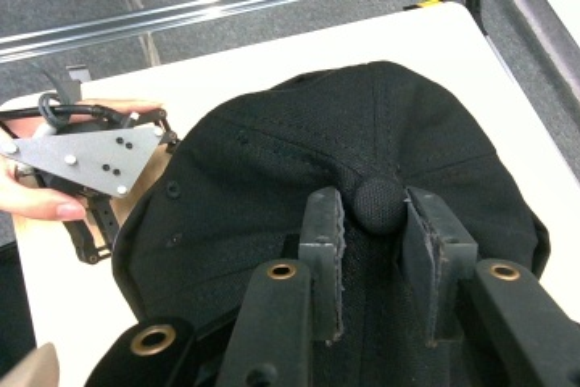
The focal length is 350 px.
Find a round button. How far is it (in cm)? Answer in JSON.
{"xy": [379, 205], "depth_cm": 9.7}
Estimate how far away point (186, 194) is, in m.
0.138
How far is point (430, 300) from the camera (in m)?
0.078
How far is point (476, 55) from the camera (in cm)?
48.1
